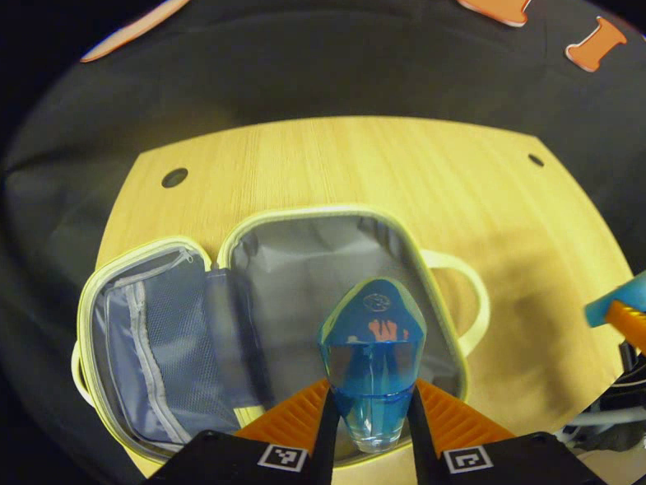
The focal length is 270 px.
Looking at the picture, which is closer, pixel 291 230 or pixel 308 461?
pixel 308 461

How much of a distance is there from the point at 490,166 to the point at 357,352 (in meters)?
0.571

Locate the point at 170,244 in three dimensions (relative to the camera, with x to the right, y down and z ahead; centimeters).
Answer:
(-20.1, -0.2, 30.5)

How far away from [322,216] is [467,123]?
51.8 cm

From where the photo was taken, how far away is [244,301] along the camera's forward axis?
29.1 centimetres

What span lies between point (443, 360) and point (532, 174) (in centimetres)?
56.7

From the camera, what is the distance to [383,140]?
1.626ft

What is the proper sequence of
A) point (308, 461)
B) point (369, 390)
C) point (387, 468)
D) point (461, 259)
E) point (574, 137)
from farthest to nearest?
point (574, 137) → point (461, 259) → point (387, 468) → point (369, 390) → point (308, 461)

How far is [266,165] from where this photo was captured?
1.503 feet

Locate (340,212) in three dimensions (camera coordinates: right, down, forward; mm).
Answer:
(20, -42, 320)

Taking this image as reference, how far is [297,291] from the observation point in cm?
32.6

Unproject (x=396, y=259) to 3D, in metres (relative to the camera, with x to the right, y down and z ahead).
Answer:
(0.093, 0.025, 0.327)

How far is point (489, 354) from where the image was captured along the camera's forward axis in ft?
0.902

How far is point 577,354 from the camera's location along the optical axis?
0.249 meters

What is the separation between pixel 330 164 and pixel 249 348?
36.3 centimetres

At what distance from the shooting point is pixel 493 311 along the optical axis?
0.309m

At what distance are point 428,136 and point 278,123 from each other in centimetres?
32.8

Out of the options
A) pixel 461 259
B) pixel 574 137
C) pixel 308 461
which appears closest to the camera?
pixel 308 461

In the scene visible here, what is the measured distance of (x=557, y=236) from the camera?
0.382m

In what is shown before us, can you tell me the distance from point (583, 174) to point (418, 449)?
1231mm

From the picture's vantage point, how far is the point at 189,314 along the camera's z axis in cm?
27.7

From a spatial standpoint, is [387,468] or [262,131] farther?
[262,131]

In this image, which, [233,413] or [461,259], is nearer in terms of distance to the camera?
[233,413]
